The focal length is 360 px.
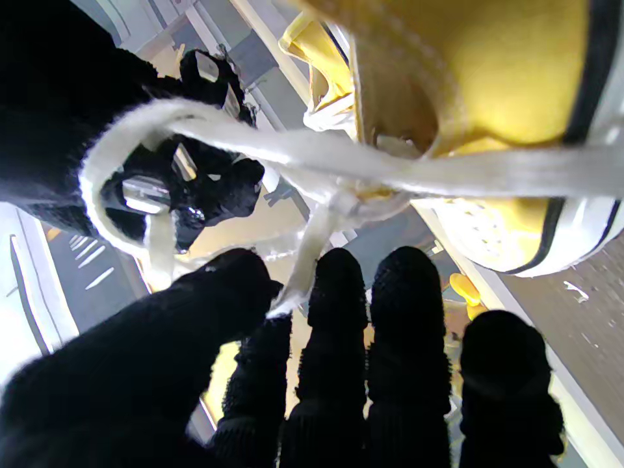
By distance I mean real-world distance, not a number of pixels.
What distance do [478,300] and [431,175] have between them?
0.469 metres

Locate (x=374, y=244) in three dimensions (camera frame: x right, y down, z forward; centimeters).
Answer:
(9.7, 1.6, 54.9)

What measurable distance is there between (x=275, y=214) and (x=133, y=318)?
0.571 m

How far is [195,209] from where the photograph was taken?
0.446 feet

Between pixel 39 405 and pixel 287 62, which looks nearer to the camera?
pixel 39 405

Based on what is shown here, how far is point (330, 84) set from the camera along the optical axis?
0.321m

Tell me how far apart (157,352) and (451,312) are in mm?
491

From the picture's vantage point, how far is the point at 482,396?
0.261 ft

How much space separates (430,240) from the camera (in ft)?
1.713

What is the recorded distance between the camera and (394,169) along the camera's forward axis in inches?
2.93

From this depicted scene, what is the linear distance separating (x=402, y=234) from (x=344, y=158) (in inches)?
18.80

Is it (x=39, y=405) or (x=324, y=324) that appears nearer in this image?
(x=39, y=405)

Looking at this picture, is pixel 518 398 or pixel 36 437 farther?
pixel 518 398

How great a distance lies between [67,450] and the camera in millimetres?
47

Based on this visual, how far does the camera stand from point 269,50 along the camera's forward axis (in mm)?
708

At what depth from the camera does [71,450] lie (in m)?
0.047

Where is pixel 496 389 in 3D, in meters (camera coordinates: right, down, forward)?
(0.042, 0.035, 0.077)

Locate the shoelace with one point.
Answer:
(313, 241)
